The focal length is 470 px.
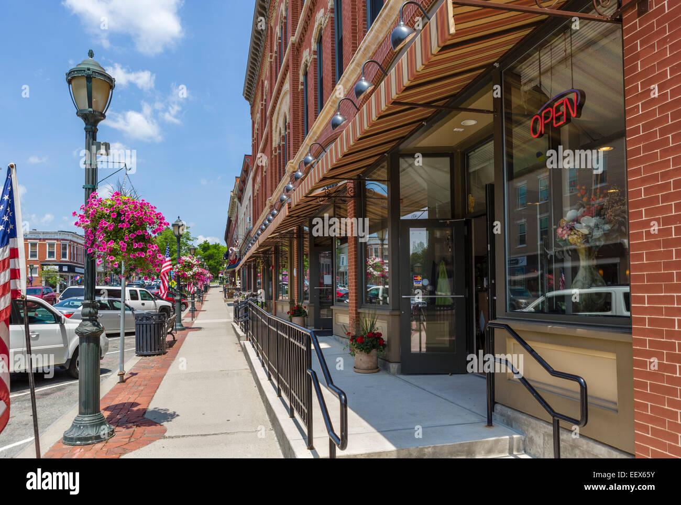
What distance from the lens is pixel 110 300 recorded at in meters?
16.8

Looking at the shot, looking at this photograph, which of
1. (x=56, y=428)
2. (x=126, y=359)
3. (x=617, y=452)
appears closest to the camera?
(x=617, y=452)

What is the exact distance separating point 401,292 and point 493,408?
2.97 meters

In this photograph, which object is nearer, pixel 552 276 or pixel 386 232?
pixel 552 276

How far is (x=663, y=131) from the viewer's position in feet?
10.1

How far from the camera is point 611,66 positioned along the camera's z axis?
3.76m

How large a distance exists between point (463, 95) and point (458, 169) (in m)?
2.36

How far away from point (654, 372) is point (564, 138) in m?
2.23

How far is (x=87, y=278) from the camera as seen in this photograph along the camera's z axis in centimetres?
552

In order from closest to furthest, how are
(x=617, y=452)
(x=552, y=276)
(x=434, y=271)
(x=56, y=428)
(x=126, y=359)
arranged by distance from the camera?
(x=617, y=452), (x=552, y=276), (x=56, y=428), (x=434, y=271), (x=126, y=359)

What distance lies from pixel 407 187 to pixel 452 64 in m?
3.72

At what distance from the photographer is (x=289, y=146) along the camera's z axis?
18703 millimetres

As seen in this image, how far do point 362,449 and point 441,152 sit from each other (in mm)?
5331

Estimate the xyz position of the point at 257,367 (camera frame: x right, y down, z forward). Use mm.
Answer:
(-1547, 2142, 8742)

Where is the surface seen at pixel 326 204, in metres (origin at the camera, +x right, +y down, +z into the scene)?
(-0.35, -1.17, 11.35)

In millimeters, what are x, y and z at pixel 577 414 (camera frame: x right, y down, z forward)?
(1994, 1362, 3955)

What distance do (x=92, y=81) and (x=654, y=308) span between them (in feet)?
20.2

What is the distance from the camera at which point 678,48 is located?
2.98 meters

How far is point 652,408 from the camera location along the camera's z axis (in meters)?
3.12

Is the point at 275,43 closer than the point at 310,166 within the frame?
No

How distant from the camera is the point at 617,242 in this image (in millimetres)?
3664

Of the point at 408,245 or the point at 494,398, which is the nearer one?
the point at 494,398

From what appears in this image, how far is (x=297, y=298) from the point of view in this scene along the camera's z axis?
1625 centimetres
